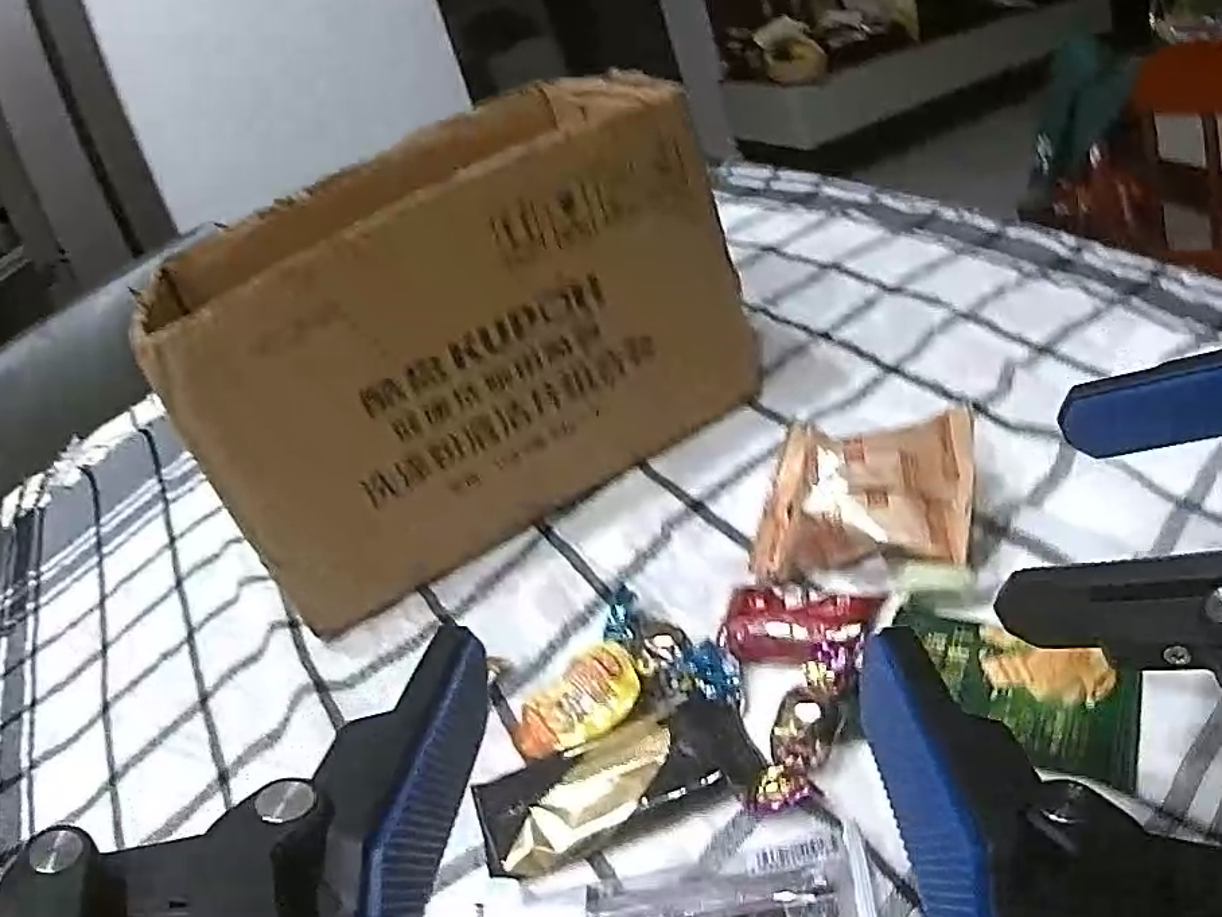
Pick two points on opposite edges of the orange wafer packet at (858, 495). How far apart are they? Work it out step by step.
Real size ~ 7.6 cm
Opposite edges: (766, 503), (976, 486)
Size in the image = sqrt((976 - 766)**2 + (503 - 486)**2) = 211 px
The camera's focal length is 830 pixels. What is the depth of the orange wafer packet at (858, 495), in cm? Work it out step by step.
Depth = focal length * real size / size in the image = 830 * 7.6 / 211 = 29.9 cm
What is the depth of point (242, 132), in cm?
124.2
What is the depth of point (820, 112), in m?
2.343
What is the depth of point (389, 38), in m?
1.322
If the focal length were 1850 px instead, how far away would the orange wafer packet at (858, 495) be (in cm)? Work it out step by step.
Depth = focal length * real size / size in the image = 1850 * 7.6 / 211 = 66.6 cm
